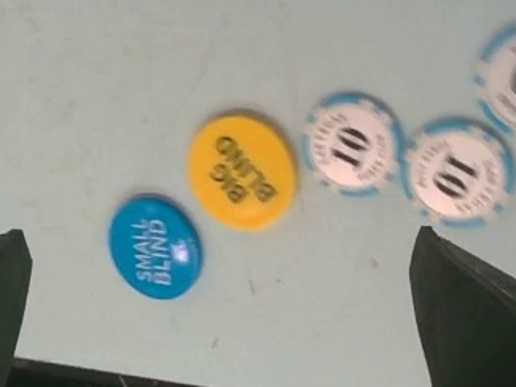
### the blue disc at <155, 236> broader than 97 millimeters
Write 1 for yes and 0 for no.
0

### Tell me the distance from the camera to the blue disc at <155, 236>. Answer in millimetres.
about 320 millimeters

